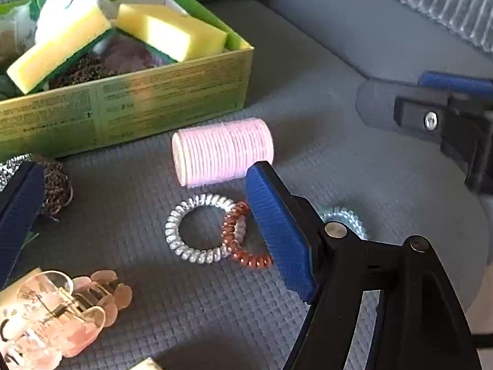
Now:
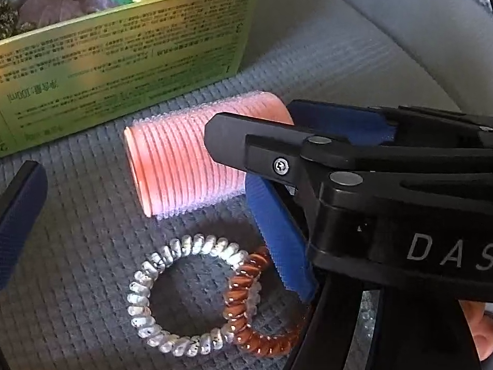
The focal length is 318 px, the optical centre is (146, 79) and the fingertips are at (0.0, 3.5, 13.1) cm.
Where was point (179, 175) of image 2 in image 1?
[203, 164]
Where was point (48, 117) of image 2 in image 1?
[126, 125]
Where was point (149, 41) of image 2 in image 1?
[186, 84]
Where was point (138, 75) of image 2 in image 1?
[179, 104]
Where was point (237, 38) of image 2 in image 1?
[240, 84]
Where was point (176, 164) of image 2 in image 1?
[202, 158]
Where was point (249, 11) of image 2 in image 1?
[246, 68]
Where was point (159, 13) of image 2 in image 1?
[191, 68]
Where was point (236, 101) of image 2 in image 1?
[240, 124]
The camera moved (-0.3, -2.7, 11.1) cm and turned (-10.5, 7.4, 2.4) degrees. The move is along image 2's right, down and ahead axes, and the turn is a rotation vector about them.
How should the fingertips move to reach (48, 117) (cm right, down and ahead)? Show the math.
In image 1: (126, 125)
Lens distortion: small
Corrected for the turn = (126, 125) rotated by (10.5, -7.4, -2.4) degrees = (85, 68)
Parallax in y = 68 - 117 = -49 px
Pixels from centre = 68 - 79 = -11 px
Depth = (focal length * move down - pixels from centre * move ahead) / parallax = (318 * (-2.7) - (-11) * 11.1) / (-49) = (-858.6 - (-122.1)) / (-49) = -736.5 / (-49) = 15.0 cm
Right of the camera ~ -4.8 cm
Down from the camera ~ 1.9 cm
From the fingertips = (right, down, depth) - fingertips = (-4.8, 1.9, 15.0) - (0.0, 3.5, 13.1) = (-4.8, -1.6, 1.9) cm
Would the fingertips close on that exact spot? no
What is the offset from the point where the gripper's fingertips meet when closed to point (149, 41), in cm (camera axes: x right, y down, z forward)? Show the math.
In image 1: (186, 84)
Lens distortion: too large to triangulate
Depth ~ 13.9 cm
Right of the camera = (x - centre x) * depth / focal length = (149 - 146) * 13.9 / 318 = 0.1 cm
Down from the camera = (y - centre y) * depth / focal length = (41 - 79) * 13.9 / 318 = -1.7 cm
From the fingertips = (right, down, depth) - fingertips = (0.1, -1.7, 13.9) - (0.0, 3.5, 13.1) = (0.1, -5.2, 0.8) cm
Would the fingertips close on that exact spot? no
